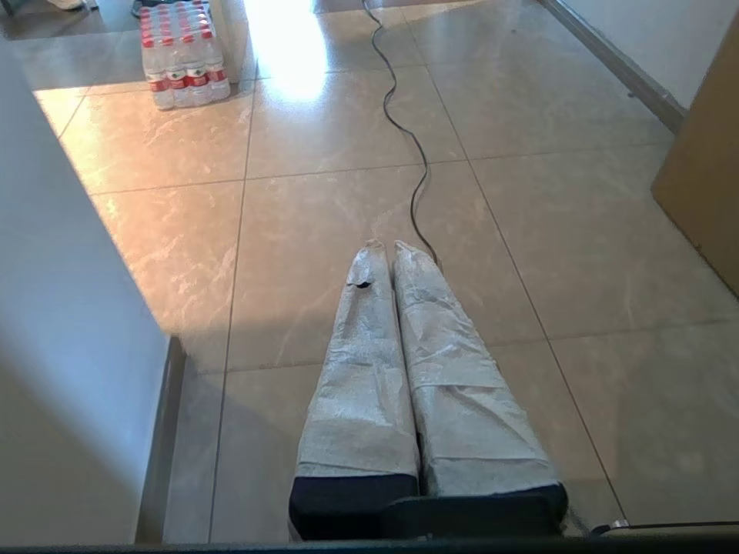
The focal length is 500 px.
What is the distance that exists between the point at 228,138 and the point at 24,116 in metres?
1.004

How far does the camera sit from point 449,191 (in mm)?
1285

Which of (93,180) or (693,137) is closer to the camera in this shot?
(693,137)

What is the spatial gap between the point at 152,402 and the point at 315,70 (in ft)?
4.634

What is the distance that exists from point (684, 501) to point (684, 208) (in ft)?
2.152

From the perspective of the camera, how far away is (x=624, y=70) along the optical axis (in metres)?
1.655

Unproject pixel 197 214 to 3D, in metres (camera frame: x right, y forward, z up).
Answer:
(-0.434, 1.241, 0.157)

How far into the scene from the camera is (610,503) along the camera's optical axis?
2.452 ft

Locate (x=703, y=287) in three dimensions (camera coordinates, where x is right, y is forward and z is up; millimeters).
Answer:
(677, 1046, -22)

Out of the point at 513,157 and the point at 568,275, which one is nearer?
the point at 568,275

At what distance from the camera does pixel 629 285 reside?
1053mm

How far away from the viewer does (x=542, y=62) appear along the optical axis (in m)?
1.801

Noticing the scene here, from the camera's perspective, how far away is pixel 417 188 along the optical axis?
1298 mm

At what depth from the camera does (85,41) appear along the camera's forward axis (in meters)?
2.084

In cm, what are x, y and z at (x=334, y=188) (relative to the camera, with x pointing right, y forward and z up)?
(-9.5, 130.6, 22.8)

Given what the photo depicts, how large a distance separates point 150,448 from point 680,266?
1081mm

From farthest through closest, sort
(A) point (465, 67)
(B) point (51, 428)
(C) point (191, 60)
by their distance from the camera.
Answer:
(A) point (465, 67) > (C) point (191, 60) > (B) point (51, 428)

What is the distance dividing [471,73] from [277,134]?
72.7cm

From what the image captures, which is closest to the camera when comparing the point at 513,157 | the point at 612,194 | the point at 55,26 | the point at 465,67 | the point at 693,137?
the point at 693,137

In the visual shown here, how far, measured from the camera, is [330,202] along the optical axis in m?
1.264

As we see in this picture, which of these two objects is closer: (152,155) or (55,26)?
(152,155)

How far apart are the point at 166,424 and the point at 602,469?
2.256 feet

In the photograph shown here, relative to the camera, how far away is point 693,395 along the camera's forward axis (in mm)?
872
